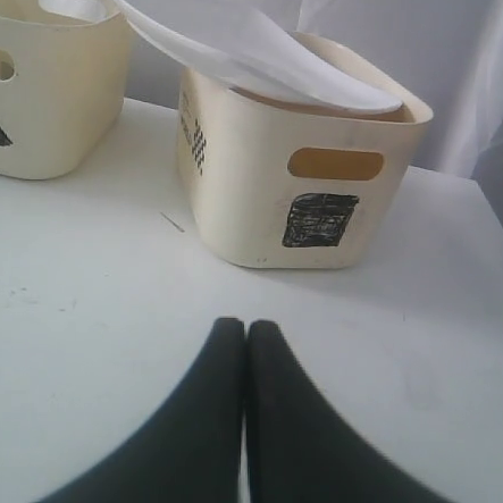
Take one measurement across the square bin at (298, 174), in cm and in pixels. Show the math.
Actual size ≈ 20.5 cm
Opposite edges: (180, 101), (388, 205)
Size in the image = √((388 - 180)² + (205 - 101)²) = 233 px
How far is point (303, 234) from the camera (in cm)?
43.5
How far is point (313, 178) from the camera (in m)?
0.405
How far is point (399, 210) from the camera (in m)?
0.609
